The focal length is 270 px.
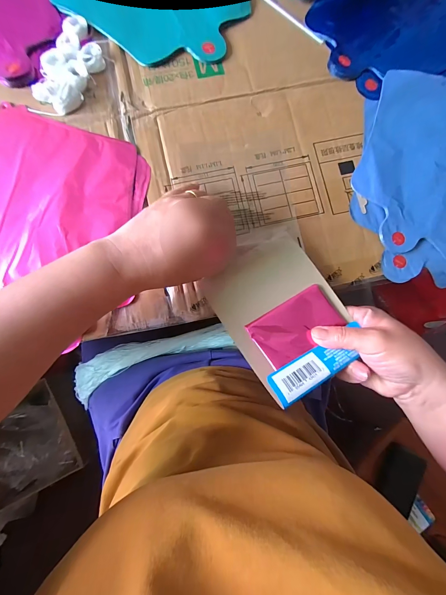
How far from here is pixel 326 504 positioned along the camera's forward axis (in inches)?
6.71

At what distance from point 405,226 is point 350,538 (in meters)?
0.295

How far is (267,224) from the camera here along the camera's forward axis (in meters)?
0.302

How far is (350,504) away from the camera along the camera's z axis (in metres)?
0.171

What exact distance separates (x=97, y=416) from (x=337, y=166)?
0.508 metres

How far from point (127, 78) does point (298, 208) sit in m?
0.262

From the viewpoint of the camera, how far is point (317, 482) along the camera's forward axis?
7.20 inches

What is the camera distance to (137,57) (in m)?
0.326

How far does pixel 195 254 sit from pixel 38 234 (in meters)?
0.190

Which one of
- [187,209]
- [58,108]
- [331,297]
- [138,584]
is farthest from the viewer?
[58,108]

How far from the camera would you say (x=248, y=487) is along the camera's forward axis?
0.605 feet

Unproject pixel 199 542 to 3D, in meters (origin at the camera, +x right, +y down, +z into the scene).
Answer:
(-0.013, 0.138, 0.150)

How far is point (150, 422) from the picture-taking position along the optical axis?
0.334 m

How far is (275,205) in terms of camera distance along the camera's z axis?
0.306 m

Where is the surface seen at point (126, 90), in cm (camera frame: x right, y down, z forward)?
(-11.6, -24.8, 31.9)

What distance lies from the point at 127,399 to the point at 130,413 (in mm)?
23

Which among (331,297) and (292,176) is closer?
(331,297)

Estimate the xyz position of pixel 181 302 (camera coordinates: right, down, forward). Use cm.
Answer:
(-4.5, 0.6, 28.9)

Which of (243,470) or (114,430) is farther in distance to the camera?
(114,430)

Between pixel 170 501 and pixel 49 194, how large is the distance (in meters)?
0.316

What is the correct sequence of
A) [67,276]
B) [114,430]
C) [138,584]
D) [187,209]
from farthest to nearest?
1. [114,430]
2. [187,209]
3. [67,276]
4. [138,584]

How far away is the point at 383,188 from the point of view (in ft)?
0.998

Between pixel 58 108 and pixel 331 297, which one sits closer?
pixel 331 297
